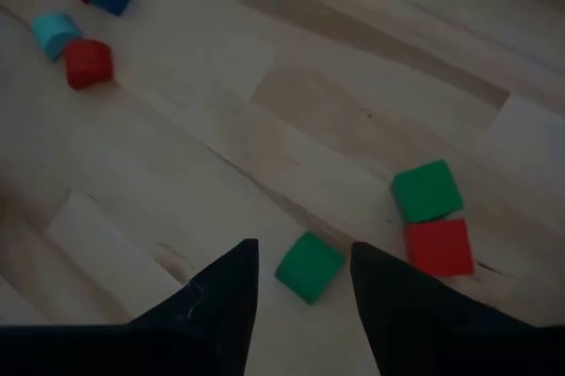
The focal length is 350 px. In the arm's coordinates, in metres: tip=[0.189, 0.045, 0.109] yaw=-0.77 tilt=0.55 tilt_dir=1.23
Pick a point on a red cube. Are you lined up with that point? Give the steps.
Red cube: pixel (438, 247)
Where the gripper would land: (338, 246)
Offset right in the image ≈ 0.056 m
Offset up in the image ≈ 0.000 m
Image right, in the arm's axes = (cos(yaw), sin(yaw)) = (cos(-0.77), sin(-0.77)) = (0.718, -0.696)
Image up, in the arm's axes = (-sin(yaw), cos(yaw)) = (0.696, 0.718)
Move = offset right × image right + offset up × image up = 0.056 × (0.718, -0.696) + 0.000 × (0.696, 0.718) = (0.040, -0.039) m
Target = tip + move = (0.189, 0.045) + (0.040, -0.039) = (0.229, 0.006) m
Length of the move = √(0.040² + (-0.039)²) = 0.056 m
Lined up (within 0.02 m)? 0.056 ≥ 0.02, so no
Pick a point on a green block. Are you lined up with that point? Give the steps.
Green block: pixel (310, 267)
Where the gripper would land: (338, 246)
Offset right in the image ≈ -0.016 m
Offset up in the image ≈ -0.013 m
Image right, in the arm's axes = (cos(yaw), sin(yaw)) = (cos(-0.77), sin(-0.77)) = (0.718, -0.696)
Image up, in the arm's axes = (-sin(yaw), cos(yaw)) = (0.696, 0.718)
Move = offset right × image right + offset up × image up = -0.016 × (0.718, -0.696) + (-0.013) × (0.696, 0.718) = (-0.021, 0.002) m
Target = tip + move = (0.189, 0.045) + (-0.021, 0.002) = (0.168, 0.047) m
Length of the move = √((-0.021)² + 0.002²) = 0.021 m
Lined up (within 0.02 m)? 0.021 ≥ 0.02, so no
